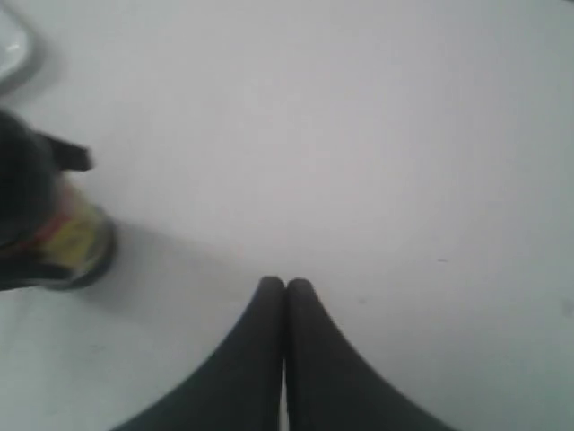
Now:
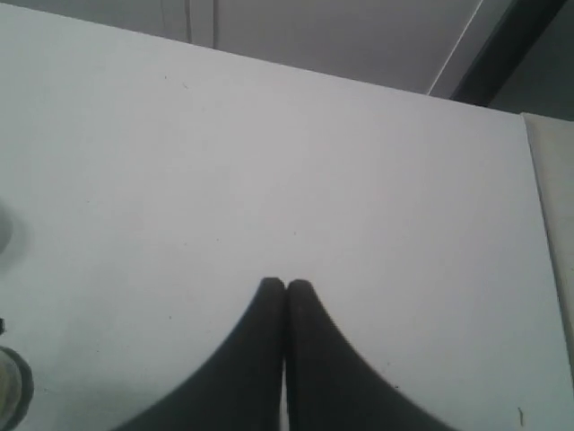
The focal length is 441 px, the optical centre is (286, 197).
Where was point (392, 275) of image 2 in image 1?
[453, 155]
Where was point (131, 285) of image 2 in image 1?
[182, 124]
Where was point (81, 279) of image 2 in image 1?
[131, 110]
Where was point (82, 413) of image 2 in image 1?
[130, 236]
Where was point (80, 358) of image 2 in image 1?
[129, 186]
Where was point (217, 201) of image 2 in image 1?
[276, 53]
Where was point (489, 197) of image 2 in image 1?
[569, 91]
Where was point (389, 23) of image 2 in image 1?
out of view
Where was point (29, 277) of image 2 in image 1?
[78, 100]
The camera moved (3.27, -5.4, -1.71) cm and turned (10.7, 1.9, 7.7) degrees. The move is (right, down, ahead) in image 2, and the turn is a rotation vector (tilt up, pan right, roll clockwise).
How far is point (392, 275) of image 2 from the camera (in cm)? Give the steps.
Same point in image 1: (453, 155)
Lens distortion: small
Without the rotation = (453, 155) rotated by (-10.7, -1.9, -7.7) degrees = (434, 217)
Disparity in y = 217 - 275 = -58 px
Pixels from centre = 217 - 197 = 20 px
Depth = (focal length × move down - pixels from centre × move ahead) / disparity = (441 × (-5.4) - 20 × (-1.71)) / (-58) = (-2381.4 - (-34.2)) / (-58) = -2347.2 / (-58) = 40.5 cm
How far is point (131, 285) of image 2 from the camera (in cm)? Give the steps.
Same point in image 1: (182, 124)
Lens distortion: small
Without the rotation = (182, 124) rotated by (-10.7, -1.9, -7.7) degrees = (164, 222)
Disparity in y = 222 - 285 = -63 px
Pixels from centre = 222 - 197 = 25 px
Depth = (focal length × move down - pixels from centre × move ahead) / disparity = (441 × (-5.4) - 25 × (-1.71)) / (-63) = (-2381.4 - (-42.75)) / (-63) = -2338.65 / (-63) = 37.1 cm
